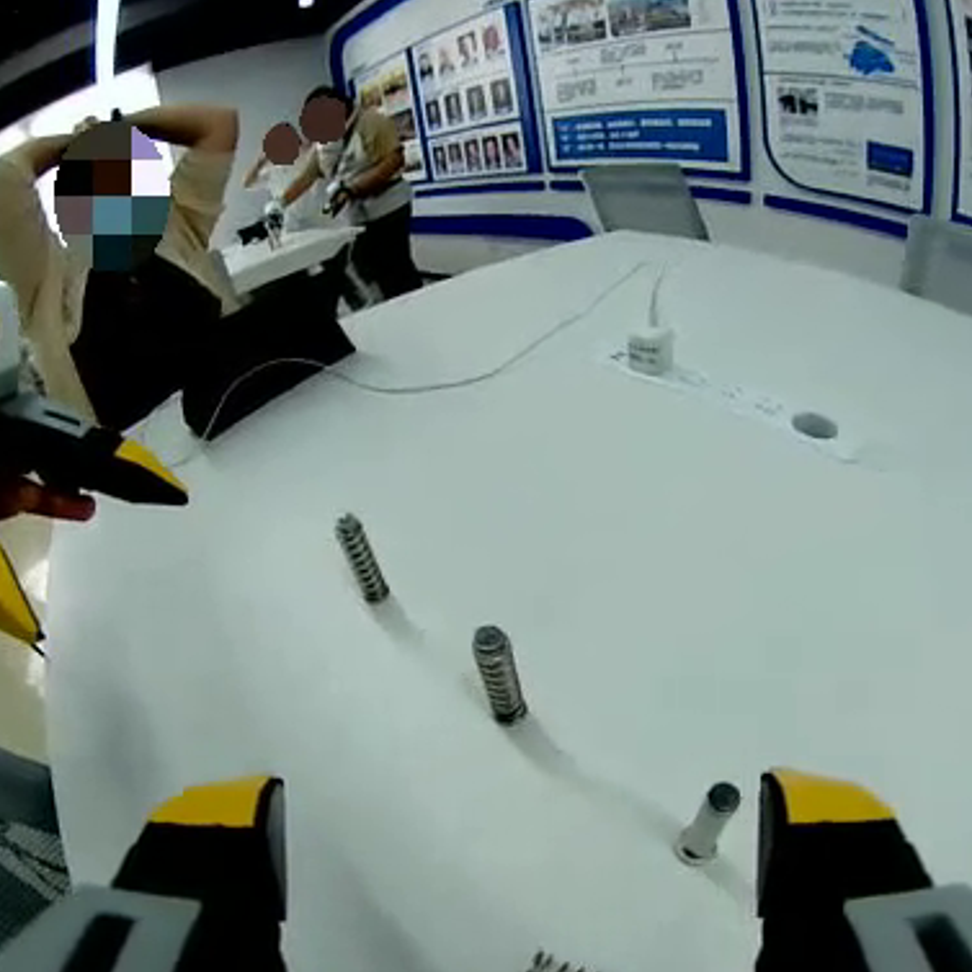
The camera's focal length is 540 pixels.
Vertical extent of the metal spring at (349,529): 5.6cm
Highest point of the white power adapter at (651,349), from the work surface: 4.0cm
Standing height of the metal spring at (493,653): 5.7cm
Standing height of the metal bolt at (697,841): 5.7cm
